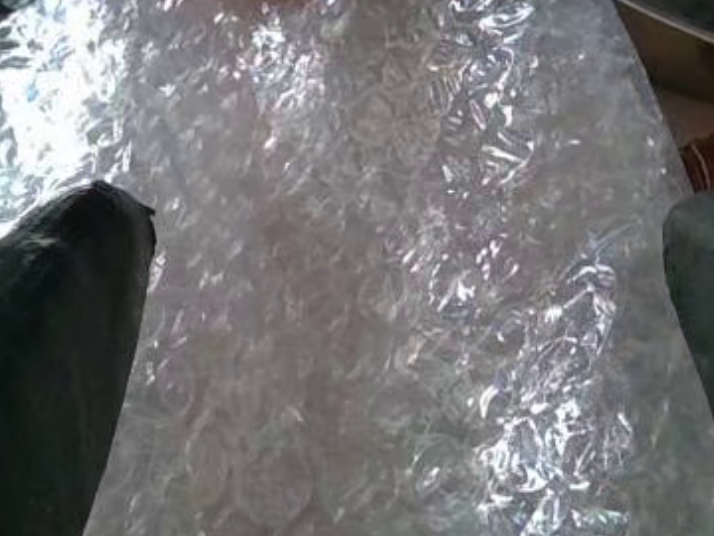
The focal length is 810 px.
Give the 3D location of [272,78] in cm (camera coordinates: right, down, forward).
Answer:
(-1.6, -3.7, 15.0)

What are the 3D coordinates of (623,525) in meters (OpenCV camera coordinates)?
(0.033, 0.031, 0.098)

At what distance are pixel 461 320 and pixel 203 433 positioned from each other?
4.0cm

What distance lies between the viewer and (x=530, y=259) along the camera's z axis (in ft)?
0.398

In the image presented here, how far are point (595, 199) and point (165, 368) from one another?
7.1 cm

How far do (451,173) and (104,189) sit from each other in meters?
0.061

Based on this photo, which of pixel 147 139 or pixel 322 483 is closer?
pixel 322 483

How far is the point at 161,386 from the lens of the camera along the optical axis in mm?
110

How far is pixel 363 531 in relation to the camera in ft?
0.334

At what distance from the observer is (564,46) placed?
0.478 ft

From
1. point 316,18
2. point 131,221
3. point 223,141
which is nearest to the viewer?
point 131,221

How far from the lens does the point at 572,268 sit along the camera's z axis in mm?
119

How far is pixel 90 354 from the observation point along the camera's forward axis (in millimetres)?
79

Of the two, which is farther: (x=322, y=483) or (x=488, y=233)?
(x=488, y=233)

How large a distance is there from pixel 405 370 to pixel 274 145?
0.049m

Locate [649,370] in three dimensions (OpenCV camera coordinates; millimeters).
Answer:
(40, 14, 108)

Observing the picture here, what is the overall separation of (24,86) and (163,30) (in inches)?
1.14

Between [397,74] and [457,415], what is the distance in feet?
0.228

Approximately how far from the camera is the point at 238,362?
11.4 cm

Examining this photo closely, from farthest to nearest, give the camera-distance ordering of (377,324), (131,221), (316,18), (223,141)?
(316,18) > (223,141) > (377,324) > (131,221)

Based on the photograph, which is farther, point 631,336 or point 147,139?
point 147,139

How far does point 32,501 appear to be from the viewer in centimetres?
6.7

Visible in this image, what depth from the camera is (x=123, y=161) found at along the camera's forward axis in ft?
0.440
